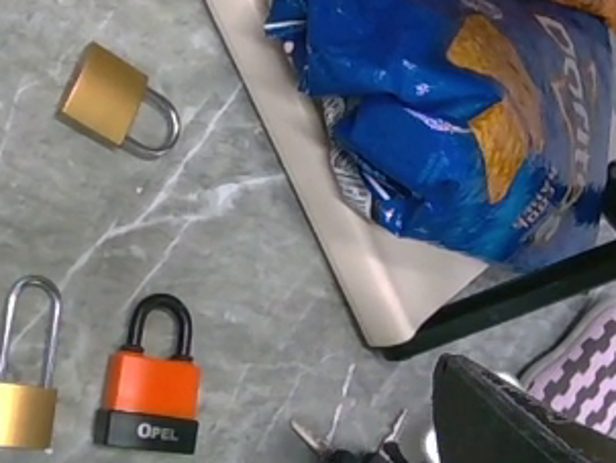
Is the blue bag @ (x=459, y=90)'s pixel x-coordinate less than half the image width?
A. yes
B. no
B. no
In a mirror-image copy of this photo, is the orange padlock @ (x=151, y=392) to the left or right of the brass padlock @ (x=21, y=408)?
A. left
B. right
A. left
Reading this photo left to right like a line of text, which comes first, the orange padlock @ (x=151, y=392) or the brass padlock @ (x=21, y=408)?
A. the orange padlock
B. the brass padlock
B. the brass padlock
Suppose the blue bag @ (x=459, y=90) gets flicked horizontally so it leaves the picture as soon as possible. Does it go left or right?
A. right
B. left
A. right
